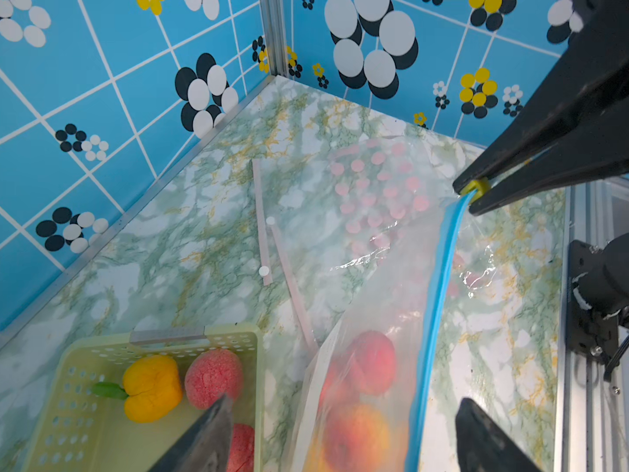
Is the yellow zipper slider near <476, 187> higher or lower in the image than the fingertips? higher
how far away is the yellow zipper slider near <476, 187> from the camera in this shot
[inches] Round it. 5
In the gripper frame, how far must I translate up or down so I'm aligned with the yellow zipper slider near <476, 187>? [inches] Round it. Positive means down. -2
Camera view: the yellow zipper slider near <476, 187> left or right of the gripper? right
